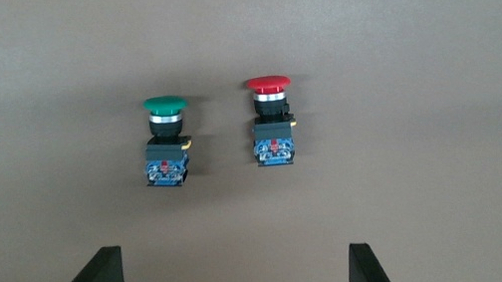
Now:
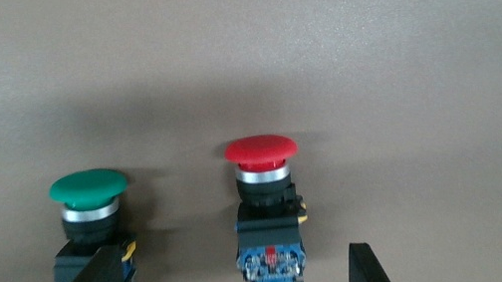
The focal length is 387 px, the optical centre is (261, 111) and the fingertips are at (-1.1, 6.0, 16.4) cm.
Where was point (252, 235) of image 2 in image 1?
[262, 133]
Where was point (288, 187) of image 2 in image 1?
[285, 105]
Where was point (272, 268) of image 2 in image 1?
[274, 153]
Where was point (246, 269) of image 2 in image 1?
[259, 153]
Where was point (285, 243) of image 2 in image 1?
[282, 138]
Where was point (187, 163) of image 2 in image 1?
[222, 93]
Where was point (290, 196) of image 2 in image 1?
[286, 110]
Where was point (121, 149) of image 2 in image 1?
[181, 84]
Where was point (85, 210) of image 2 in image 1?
[163, 116]
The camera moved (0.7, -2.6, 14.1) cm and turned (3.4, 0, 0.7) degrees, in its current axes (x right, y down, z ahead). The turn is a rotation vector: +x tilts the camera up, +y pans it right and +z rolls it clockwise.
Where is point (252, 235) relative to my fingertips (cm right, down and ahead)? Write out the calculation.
Same point in image 1: (262, 133)
Lens distortion: small
With the camera's turn undone = (262, 133) rotated by (-3.4, 0, -0.7) degrees = (262, 156)
Disparity in y = 156 − 235 = -79 px
Pixels from centre = 156 − 111 = 45 px
Depth = (focal length × move down − pixels from centre × move ahead) ÷ disparity = (387 × (-2.6) − 45 × 14.1) ÷ (-79) = (-1006.2 − 634.5) ÷ (-79) = -1640.7 ÷ (-79) = 20.8 cm
Right of the camera = (x − centre x) × depth ÷ focal length = (252 − 261) × 20.8 ÷ 387 = -0.5 cm
Down from the camera = (y − centre y) × depth ÷ focal length = (235 − 111) × 20.8 ÷ 387 = 6.7 cm
Offset = (right, down, depth) − fingertips = (-0.5, 6.7, 20.8) − (-1.1, 6.0, 16.4) = (0.6, 0.7, 4.4) cm
Between the fingers? no
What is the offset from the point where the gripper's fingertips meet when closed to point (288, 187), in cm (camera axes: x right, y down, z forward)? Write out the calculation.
Same point in image 1: (285, 105)
Lens distortion: small
With the camera's turn undone = (285, 105) rotated by (-3.4, 0, -0.7) degrees = (285, 128)
Disparity in y = 128 − 187 = -59 px
Pixels from centre = 128 − 111 = 17 px
Depth = (focal length × move down − pixels from centre × move ahead) ÷ disparity = (387 × (-2.6) − 17 × 14.1) ÷ (-59) = (-1006.2 − 239.7) ÷ (-59) = -1245.9 ÷ (-59) = 21.1 cm
Right of the camera = (x − centre x) × depth ÷ focal length = (288 − 261) × 21.1 ÷ 387 = 1.5 cm
Down from the camera = (y − centre y) × depth ÷ focal length = (187 − 111) × 21.1 ÷ 387 = 4.1 cm
Offset = (right, down, depth) − fingertips = (1.5, 4.1, 21.1) − (-1.1, 6.0, 16.4) = (2.6, -1.9, 4.7) cm
Between the fingers? no
